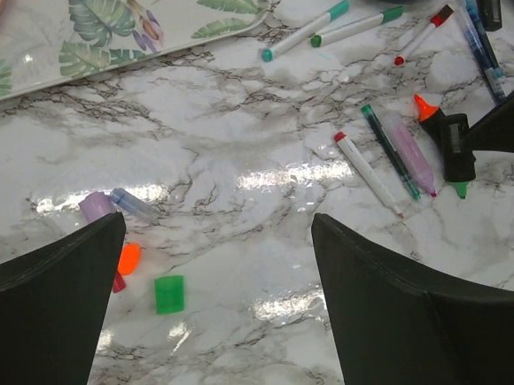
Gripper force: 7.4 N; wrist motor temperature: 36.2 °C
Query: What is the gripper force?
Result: The gripper force is 7.4 N.
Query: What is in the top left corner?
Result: A tray with a leaf pattern.
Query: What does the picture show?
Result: Several pens and markers, a small green block and part of a leaf-patterned tray lie on a marbled surface, with dark gripper fingers in view.
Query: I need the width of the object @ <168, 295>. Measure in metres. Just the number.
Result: 0.025
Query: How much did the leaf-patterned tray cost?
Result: Can't tell from the photo.
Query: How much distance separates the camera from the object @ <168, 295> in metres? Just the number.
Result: 0.304
